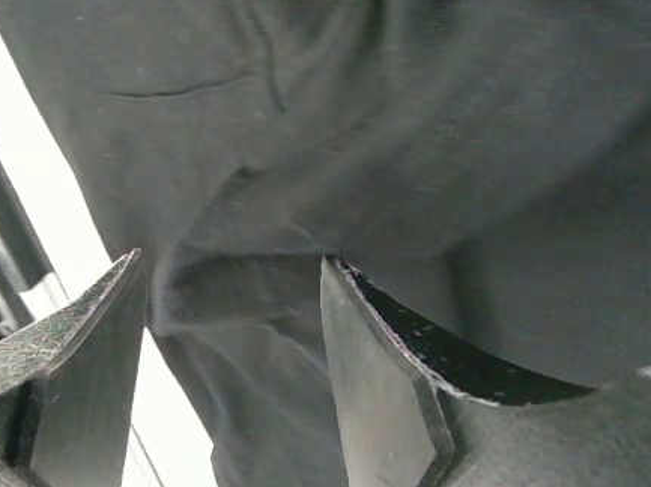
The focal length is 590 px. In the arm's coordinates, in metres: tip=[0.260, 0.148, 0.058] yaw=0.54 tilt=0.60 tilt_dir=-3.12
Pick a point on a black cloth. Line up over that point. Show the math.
Black cloth: at (257, 429)
Spot straight below the gripper: (293, 202)
Gap right in the picture ≈ -0.013 m
Gap up in the picture ≈ -0.127 m
Picture right, in the arm's axes = (cos(yaw), sin(yaw)) = (cos(0.54), sin(0.54)) = (0.858, 0.514)
Picture up, in the arm's axes = (-sin(yaw), cos(yaw)) = (-0.514, 0.858)
Move = gap right × picture right + gap up × picture up = -0.013 × (0.858, 0.514) + (-0.127) × (-0.514, 0.858) = (0.054, -0.116) m
Target = tip + move = (0.260, 0.148) + (0.054, -0.116) = (0.314, 0.032) m
Length of the move = √(0.054² + (-0.116)²) = 0.128 m
Already lined up (within 0.02 m)? 0.128 ≥ 0.02, so no
